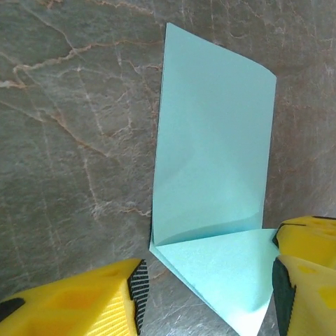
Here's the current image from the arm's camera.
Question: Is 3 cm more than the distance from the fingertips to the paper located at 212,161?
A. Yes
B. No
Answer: B

